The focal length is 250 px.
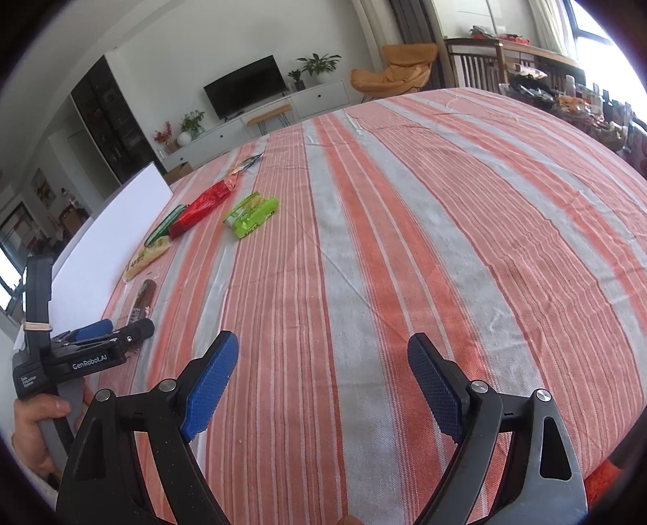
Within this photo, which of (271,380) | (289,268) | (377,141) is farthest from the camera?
(377,141)

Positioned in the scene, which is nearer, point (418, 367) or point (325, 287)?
point (418, 367)

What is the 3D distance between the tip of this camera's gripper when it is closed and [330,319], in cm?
2.2

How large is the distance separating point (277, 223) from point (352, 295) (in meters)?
0.123

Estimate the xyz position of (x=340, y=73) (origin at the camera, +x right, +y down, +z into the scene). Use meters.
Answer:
(0.228, -2.114, 2.113)

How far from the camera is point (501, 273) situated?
12.7cm

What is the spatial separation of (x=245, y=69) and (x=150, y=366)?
295.4 centimetres

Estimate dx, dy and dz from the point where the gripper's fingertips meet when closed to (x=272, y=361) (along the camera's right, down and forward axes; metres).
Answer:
(-0.030, 0.020, 0.012)

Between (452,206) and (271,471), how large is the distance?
0.222m

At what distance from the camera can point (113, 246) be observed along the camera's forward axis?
308mm

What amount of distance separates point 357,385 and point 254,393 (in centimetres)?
6.0

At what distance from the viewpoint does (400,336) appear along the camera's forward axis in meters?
0.127

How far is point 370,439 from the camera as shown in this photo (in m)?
0.095

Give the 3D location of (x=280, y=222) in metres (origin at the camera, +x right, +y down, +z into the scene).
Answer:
(-0.039, -0.044, 0.243)

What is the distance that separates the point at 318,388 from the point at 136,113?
357.9cm

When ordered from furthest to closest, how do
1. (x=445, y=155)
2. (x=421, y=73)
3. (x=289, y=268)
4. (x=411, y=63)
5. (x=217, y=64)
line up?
(x=217, y=64) → (x=411, y=63) → (x=421, y=73) → (x=445, y=155) → (x=289, y=268)

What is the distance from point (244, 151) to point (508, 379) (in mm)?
591

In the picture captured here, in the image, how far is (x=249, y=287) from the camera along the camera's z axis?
193mm

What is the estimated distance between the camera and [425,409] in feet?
0.316

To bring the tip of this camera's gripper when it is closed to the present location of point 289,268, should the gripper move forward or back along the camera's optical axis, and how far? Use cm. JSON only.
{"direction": "forward", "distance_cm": 6.3}

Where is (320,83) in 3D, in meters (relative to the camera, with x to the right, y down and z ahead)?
(0.012, -1.992, 2.173)

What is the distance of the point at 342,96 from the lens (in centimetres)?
223.0

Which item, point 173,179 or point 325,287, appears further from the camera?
point 173,179

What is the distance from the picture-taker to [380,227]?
191mm

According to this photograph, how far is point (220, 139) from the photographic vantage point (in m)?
2.413

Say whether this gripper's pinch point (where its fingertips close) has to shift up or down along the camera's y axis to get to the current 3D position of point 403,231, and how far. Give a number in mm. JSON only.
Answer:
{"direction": "up", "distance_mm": 64}

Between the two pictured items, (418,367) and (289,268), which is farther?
(289,268)
